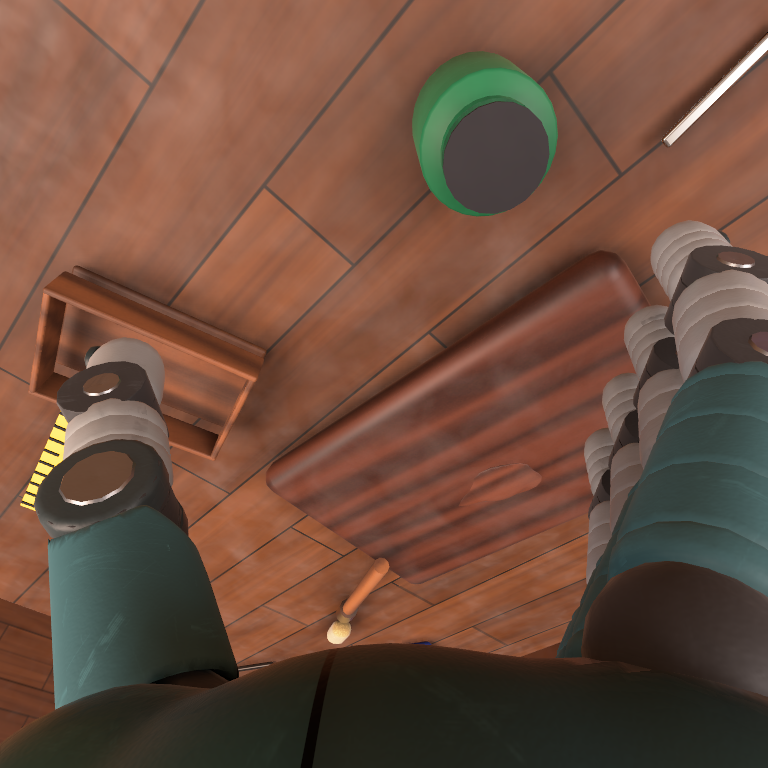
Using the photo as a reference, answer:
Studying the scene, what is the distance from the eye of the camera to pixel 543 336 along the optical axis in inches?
13.74

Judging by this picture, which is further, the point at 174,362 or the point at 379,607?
the point at 379,607

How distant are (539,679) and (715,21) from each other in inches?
14.03

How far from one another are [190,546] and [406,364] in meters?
0.325

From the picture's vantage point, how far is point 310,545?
0.571 meters

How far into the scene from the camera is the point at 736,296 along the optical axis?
85 millimetres

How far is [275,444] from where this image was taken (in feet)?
1.541

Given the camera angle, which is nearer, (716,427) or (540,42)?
(716,427)

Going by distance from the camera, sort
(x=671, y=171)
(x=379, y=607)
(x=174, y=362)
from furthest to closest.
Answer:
(x=379, y=607) → (x=174, y=362) → (x=671, y=171)

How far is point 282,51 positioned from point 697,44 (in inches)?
9.08

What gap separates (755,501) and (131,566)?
8.6cm

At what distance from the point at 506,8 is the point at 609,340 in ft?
0.702

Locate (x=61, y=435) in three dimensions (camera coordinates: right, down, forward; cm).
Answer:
(-30.5, 4.9, 46.3)

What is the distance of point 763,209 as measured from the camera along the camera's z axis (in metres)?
0.325

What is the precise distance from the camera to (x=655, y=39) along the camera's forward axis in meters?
0.269

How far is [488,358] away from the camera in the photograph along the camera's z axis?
362 millimetres

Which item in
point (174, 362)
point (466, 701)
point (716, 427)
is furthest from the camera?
point (174, 362)

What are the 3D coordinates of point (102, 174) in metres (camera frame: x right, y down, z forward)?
(-0.184, -0.137, 0.319)

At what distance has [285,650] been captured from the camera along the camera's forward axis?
0.742 m

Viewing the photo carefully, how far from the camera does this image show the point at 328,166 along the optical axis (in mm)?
313

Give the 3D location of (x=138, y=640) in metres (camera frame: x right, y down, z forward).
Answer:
(-0.035, 0.037, 0.070)

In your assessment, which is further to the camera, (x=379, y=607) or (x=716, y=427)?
(x=379, y=607)

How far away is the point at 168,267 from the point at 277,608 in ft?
1.626
